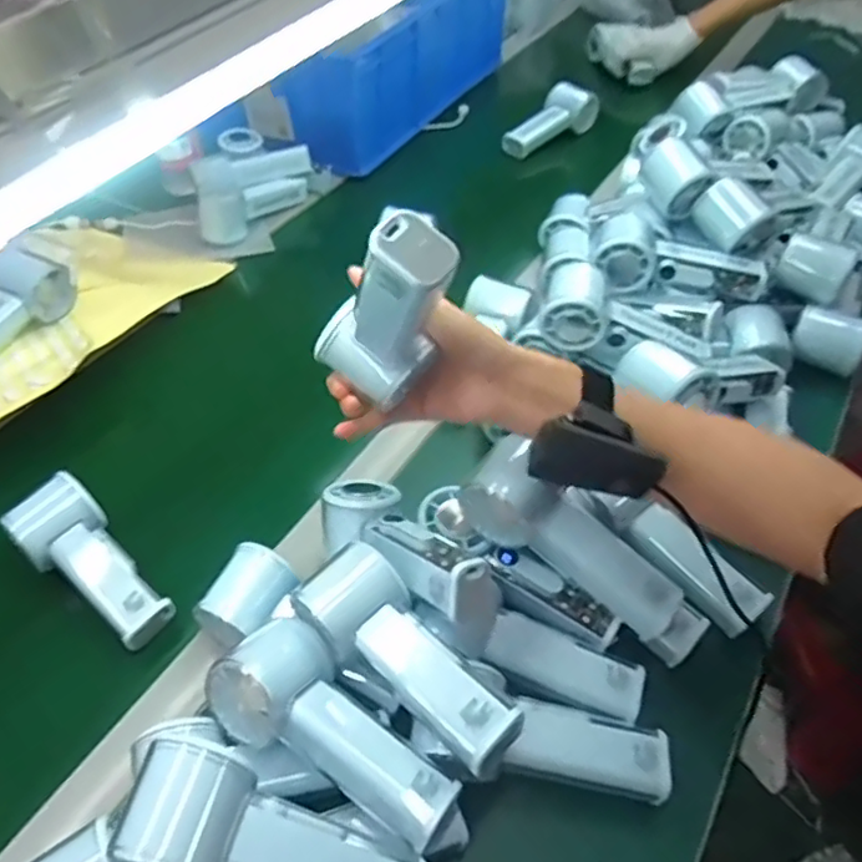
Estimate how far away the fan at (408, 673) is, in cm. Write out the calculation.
Opposite edges: (324, 568), (510, 743)
True size ~ 14.9 cm
Size in pixels = sqrt((510 - 324)**2 + (743 - 568)**2) = 255 px
Focal length ~ 700 px
Distance from the camera = focal length * true size / size in pixels = 700 * 14.9 / 255 = 40.9 cm
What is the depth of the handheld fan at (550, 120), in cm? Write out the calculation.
Opposite edges: (517, 159), (588, 90)
True size ~ 13.9 cm
Size in pixels = sqrt((588 - 517)**2 + (159 - 90)**2) = 99 px
Distance from the camera = focal length * true size / size in pixels = 700 * 13.9 / 99 = 98.3 cm
